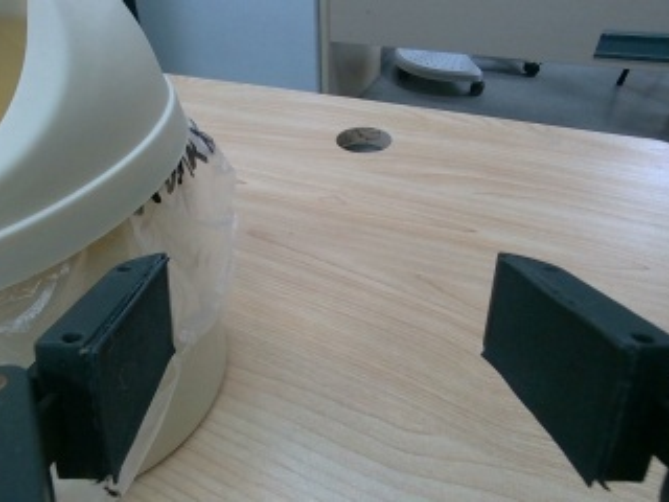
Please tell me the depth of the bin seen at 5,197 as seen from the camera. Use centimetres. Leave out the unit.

9.7

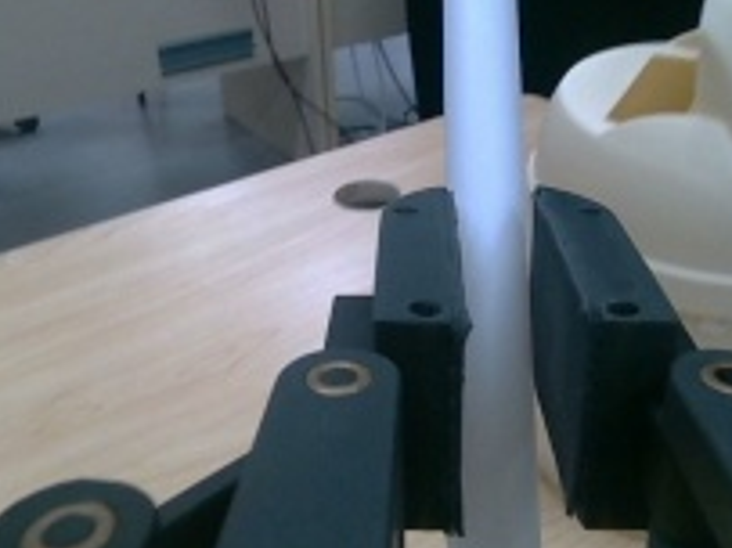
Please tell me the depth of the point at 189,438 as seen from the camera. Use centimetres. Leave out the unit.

37.8

